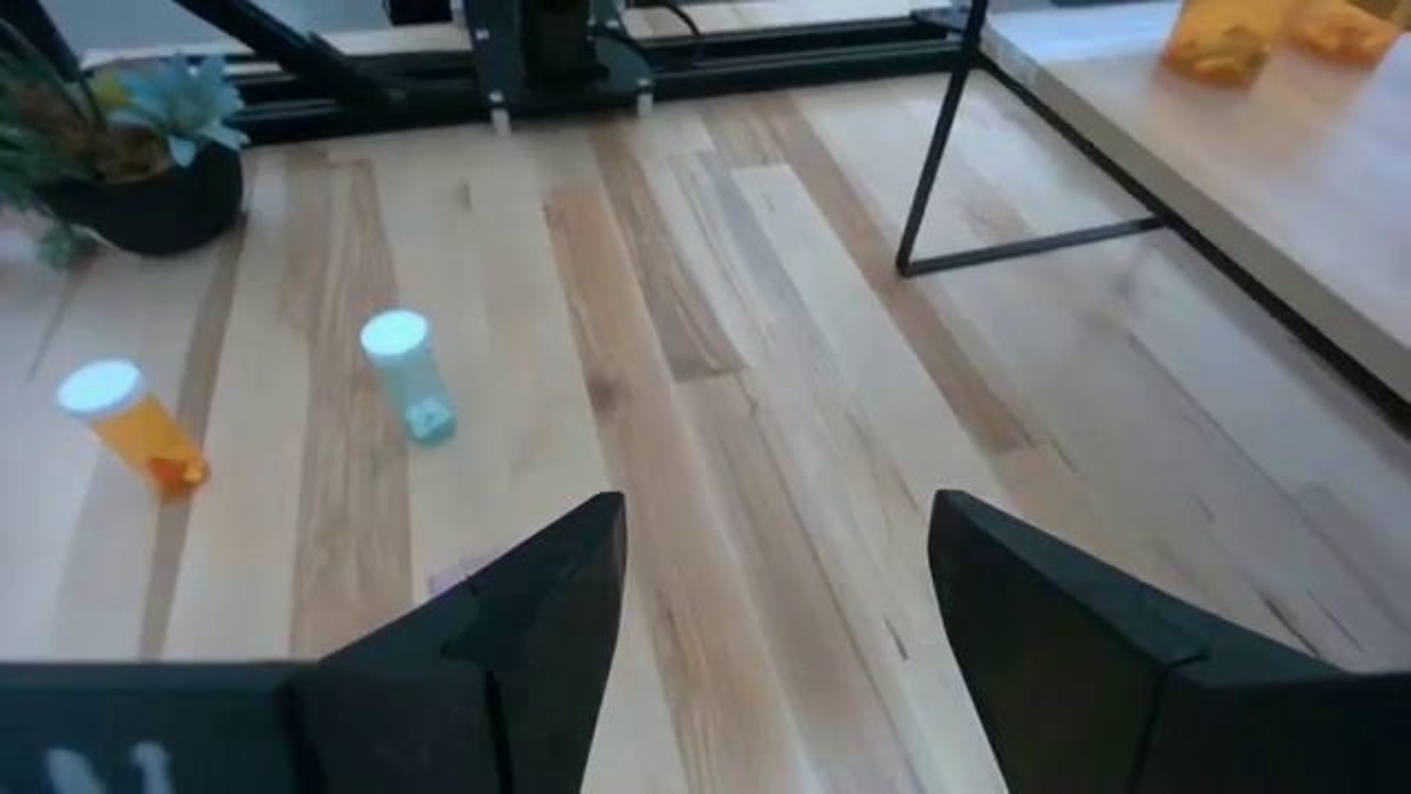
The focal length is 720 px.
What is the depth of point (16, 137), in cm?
33.1
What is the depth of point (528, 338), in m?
0.383
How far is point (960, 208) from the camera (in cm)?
48.1
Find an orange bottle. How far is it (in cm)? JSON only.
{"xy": [104, 395], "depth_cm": 26.8}
